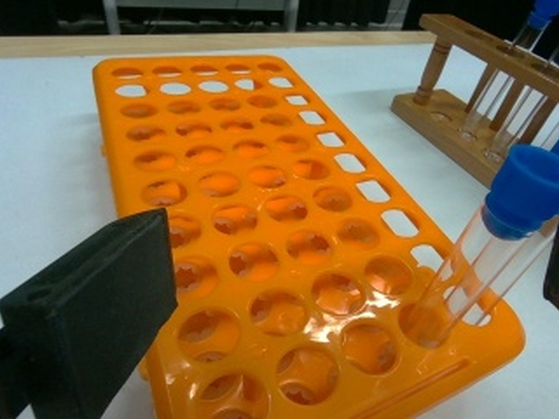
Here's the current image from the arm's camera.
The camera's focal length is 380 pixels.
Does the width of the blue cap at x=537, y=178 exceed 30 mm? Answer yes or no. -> no
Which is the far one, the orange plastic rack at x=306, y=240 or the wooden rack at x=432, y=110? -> the wooden rack
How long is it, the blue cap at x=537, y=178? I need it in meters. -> 0.023 m
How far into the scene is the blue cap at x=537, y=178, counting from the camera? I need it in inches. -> 3.1 in
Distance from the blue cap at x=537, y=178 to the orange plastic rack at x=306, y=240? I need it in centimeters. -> 9.3 cm
